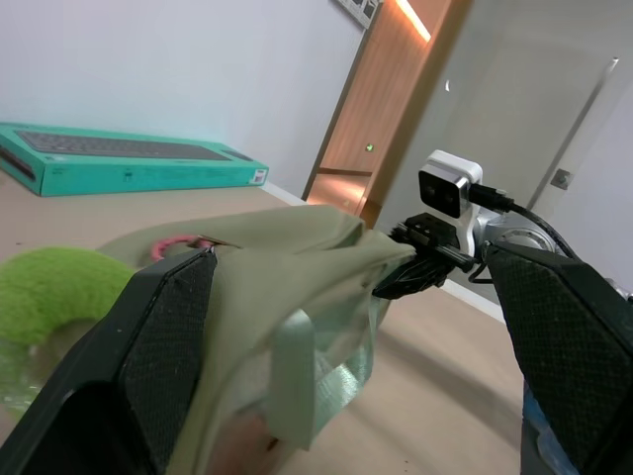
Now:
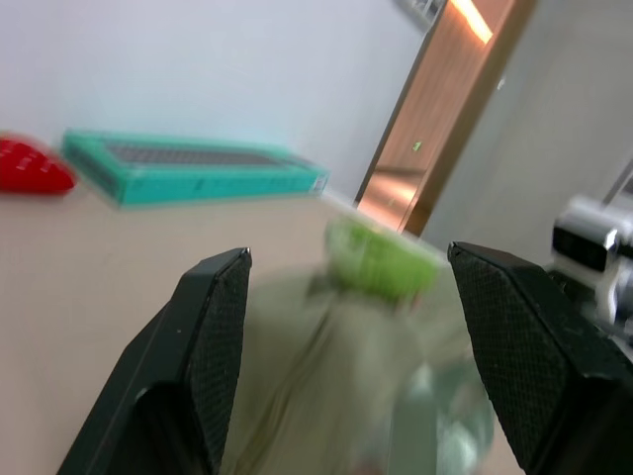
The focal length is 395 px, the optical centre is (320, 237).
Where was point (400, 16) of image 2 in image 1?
[336, 14]
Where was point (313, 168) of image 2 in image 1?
[252, 161]
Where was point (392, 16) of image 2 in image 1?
[328, 13]
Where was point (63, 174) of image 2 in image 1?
out of view
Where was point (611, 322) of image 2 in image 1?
hidden
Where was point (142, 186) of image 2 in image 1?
[64, 174]
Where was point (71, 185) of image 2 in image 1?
out of view
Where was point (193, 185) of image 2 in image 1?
[121, 175]
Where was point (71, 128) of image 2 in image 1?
out of view
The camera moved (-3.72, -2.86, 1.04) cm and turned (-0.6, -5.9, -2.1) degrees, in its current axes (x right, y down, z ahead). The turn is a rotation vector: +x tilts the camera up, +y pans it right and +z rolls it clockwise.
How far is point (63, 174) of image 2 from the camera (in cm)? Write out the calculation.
Match in image 1: out of view, so can't triangulate
Estimated depth: about 44.4 cm
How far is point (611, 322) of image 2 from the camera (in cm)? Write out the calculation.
Match in image 1: hidden, so can't triangulate
Estimated depth: about 28.5 cm
